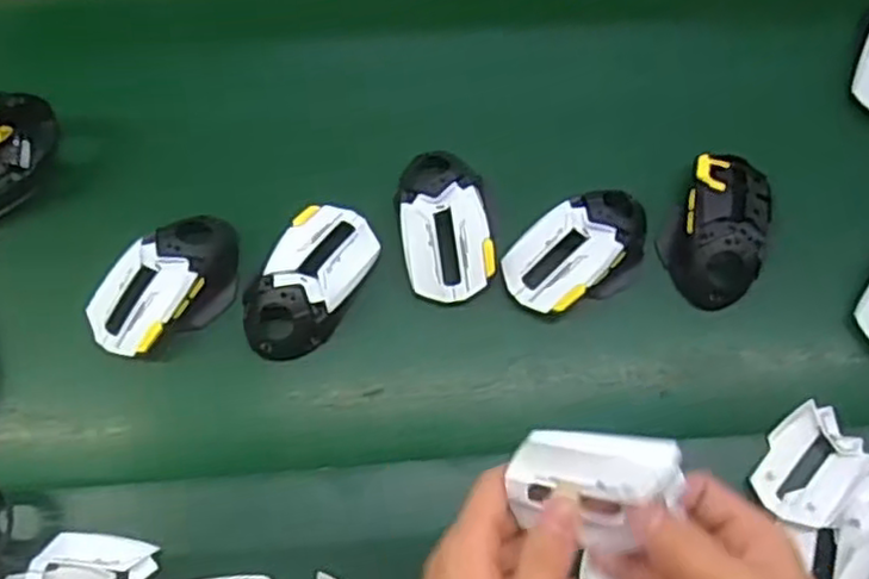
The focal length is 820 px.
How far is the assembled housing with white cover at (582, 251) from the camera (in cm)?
60.3
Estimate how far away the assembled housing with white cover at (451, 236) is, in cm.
60.5
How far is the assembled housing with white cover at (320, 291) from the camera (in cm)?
59.1
